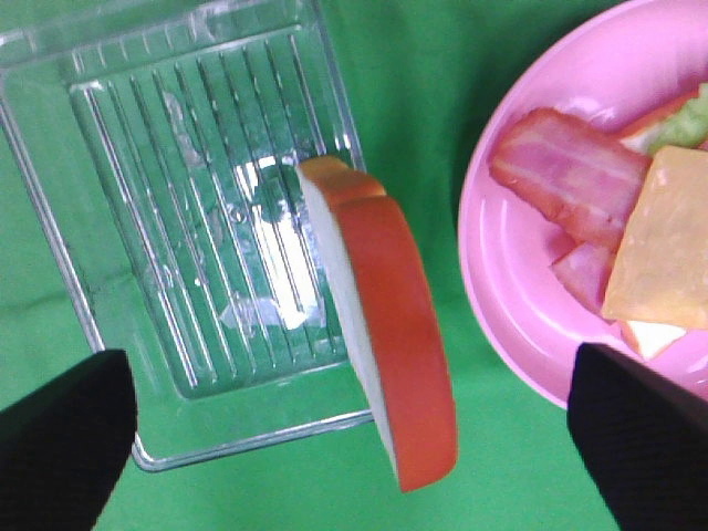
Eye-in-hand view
Q: How long is the bacon at <561, 165> please (centimetres)?
A: 6.4 cm, roughly.
Q: How wide is the bacon at <561, 165>, for grasping purposes (centimetres)?
A: My estimate is 4.3 cm.
Q: Can you estimate how far the bacon at <561, 165> is from the cheese at <657, 284> (centimetres)?
A: Looks like 7.1 cm.
